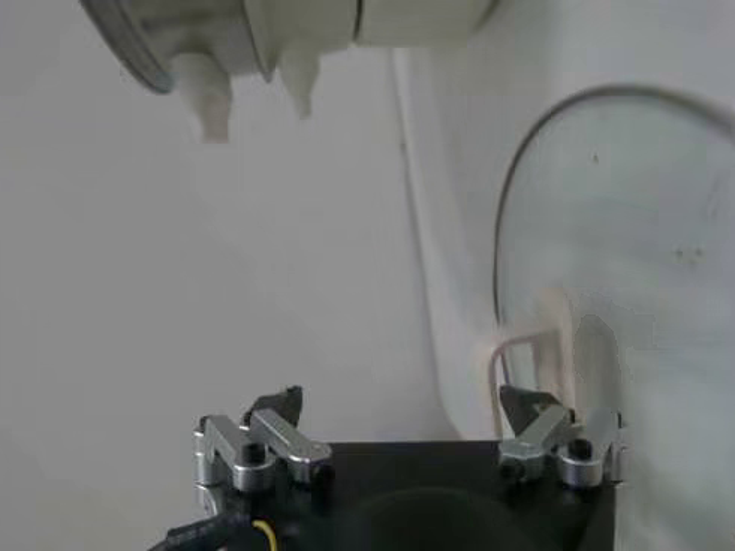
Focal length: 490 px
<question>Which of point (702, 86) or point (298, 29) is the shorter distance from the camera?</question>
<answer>point (702, 86)</answer>
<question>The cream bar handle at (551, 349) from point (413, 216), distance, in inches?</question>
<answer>14.3 inches</answer>
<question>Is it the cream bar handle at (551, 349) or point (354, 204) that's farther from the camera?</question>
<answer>point (354, 204)</answer>
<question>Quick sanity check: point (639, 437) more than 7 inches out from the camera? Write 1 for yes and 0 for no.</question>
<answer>1</answer>
